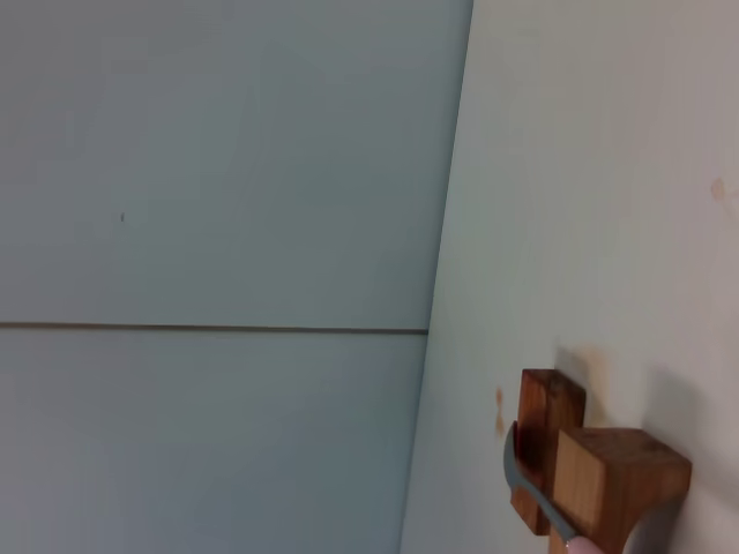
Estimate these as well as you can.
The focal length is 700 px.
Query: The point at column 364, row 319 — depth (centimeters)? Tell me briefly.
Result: The point at column 364, row 319 lies at roughly 55.3 cm from the camera.
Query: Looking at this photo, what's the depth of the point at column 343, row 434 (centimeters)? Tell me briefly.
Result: The point at column 343, row 434 is at a depth of 58.6 cm.
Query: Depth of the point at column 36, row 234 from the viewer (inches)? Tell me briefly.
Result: From the lens, the point at column 36, row 234 is about 19.8 in away.
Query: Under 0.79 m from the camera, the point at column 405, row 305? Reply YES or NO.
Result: YES
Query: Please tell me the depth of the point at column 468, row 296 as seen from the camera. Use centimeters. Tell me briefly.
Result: The point at column 468, row 296 is at a depth of 45.1 cm.
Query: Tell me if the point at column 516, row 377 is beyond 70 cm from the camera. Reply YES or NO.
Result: NO
